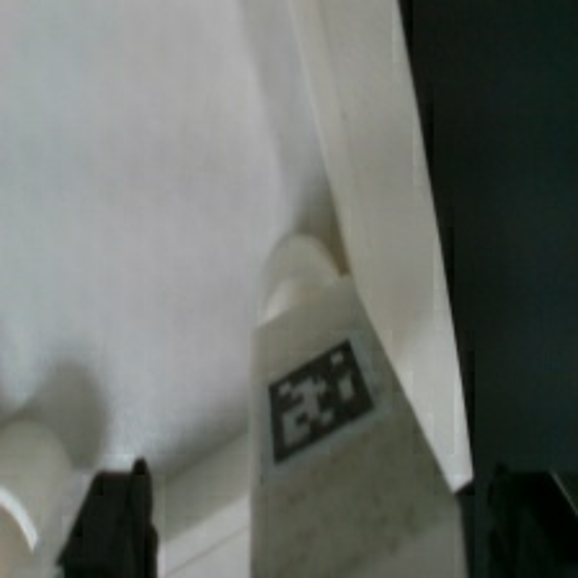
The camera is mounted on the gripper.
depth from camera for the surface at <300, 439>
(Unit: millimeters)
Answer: 79mm
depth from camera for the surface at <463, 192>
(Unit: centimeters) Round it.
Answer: 16cm
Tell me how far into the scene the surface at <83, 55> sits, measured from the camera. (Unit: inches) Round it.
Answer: 5in
